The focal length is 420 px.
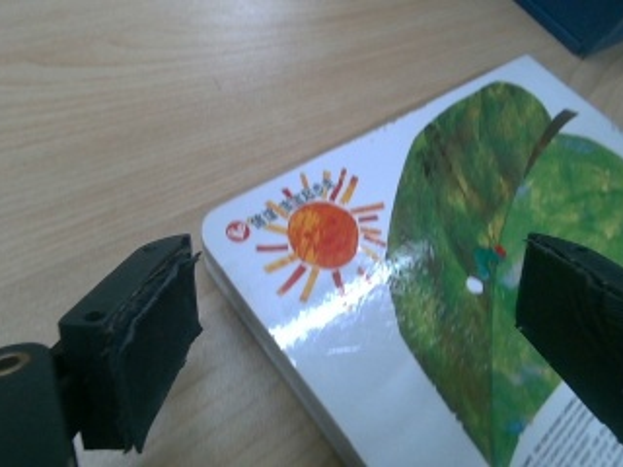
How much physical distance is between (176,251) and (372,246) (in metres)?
0.07

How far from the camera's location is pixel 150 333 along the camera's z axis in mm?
72

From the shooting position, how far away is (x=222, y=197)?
0.15m

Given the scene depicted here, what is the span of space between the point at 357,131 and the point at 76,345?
13.9 cm

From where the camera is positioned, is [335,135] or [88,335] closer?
[88,335]

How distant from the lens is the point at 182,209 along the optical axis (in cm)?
14.1

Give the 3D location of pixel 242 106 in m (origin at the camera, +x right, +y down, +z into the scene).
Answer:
(-0.027, -0.051, 0.168)

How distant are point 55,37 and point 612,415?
207 millimetres

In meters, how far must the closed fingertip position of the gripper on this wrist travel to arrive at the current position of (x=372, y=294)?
0.02

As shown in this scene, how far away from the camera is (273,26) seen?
194mm

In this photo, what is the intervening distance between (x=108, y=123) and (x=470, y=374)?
0.476ft

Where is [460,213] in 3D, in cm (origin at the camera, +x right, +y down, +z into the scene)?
(5.1, -0.7, 14.4)

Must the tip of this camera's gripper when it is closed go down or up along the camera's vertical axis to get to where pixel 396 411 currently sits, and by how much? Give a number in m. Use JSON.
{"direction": "down", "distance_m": 0.039}

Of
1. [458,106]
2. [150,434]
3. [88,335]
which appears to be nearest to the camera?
[88,335]

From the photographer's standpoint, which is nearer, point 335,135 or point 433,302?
point 433,302

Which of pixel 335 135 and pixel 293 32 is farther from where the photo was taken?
pixel 293 32

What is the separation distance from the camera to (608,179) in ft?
0.54

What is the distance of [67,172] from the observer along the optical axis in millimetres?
139

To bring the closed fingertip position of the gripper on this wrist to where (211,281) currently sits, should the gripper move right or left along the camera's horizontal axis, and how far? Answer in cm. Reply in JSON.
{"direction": "left", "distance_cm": 4.1}

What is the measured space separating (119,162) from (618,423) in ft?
0.49

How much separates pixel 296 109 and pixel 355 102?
0.03 meters

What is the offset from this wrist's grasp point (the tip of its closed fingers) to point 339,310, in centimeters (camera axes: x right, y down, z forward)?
(-0.2, 1.4, 0.7)

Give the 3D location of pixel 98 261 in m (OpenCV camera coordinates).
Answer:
(-0.064, 0.009, 0.127)

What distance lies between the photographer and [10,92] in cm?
14.8

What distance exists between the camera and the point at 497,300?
0.12m

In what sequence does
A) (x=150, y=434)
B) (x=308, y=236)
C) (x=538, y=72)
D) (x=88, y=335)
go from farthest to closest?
(x=538, y=72) > (x=308, y=236) > (x=150, y=434) > (x=88, y=335)

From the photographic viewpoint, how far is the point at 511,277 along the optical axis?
12.5 centimetres
